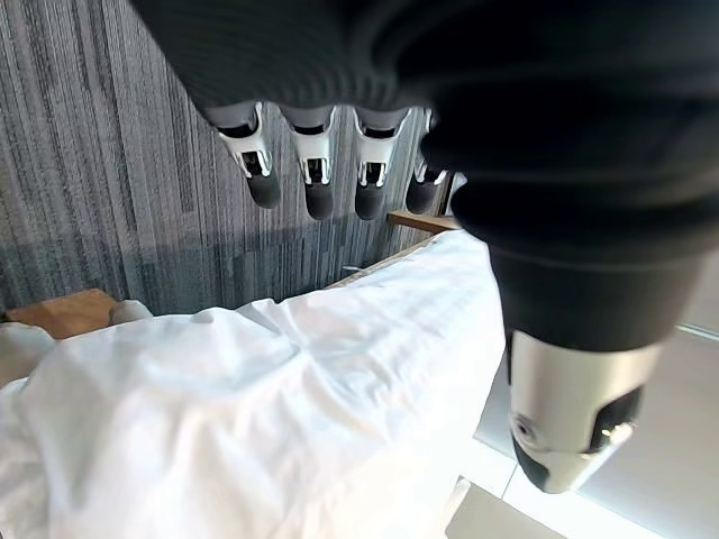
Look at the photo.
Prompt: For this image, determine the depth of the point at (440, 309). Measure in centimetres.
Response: 67 cm

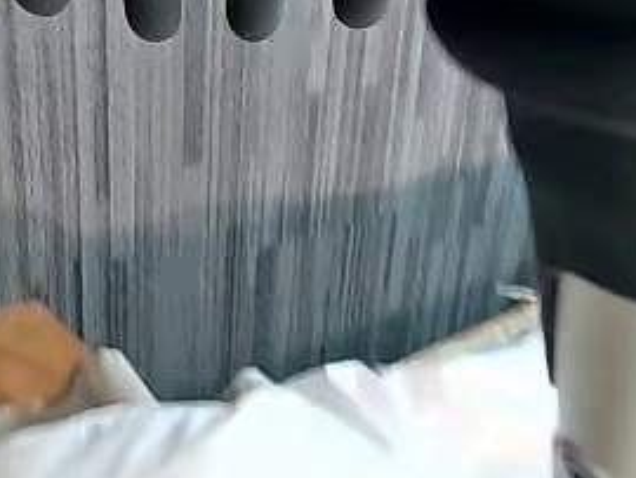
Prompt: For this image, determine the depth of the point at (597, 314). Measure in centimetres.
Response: 7 cm

